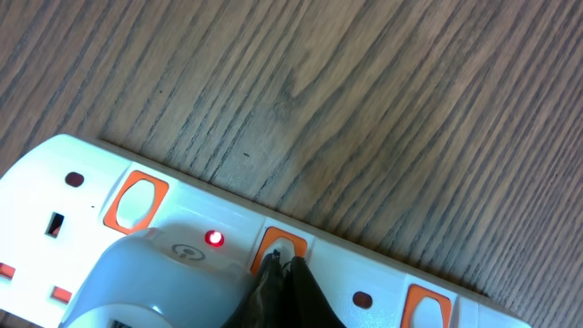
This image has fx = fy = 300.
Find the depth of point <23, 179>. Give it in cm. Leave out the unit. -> 10.9
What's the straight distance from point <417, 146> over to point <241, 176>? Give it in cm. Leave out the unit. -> 7.7
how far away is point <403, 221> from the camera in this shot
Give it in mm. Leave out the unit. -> 126
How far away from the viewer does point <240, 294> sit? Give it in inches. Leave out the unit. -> 3.1
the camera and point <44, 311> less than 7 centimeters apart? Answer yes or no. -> no
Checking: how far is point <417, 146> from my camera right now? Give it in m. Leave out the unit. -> 0.126
